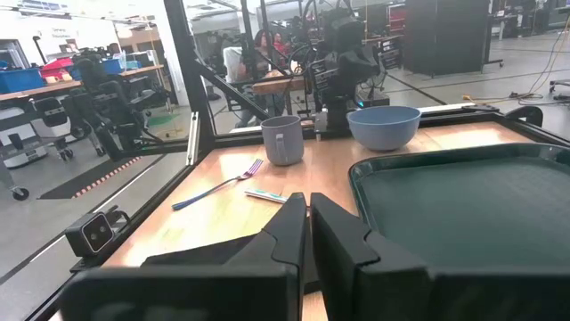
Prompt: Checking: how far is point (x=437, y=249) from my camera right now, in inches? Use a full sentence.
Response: In this image, the depth of point (x=437, y=249) is roughly 12.8 inches.

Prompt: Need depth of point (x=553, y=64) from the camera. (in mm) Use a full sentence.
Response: In this image, the depth of point (x=553, y=64) is roughly 3858 millimeters.

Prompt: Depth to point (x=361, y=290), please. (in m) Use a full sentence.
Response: Point (x=361, y=290) lies at roughly 0.060 meters from the camera.

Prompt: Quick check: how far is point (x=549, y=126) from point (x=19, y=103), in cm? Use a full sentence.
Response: Going straight from point (x=549, y=126) to point (x=19, y=103) covers 536.5 centimeters.

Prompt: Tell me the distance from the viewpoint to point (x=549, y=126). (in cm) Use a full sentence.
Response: From the lens, point (x=549, y=126) is about 262.6 centimeters away.

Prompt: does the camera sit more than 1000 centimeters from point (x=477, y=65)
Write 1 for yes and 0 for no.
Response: 0

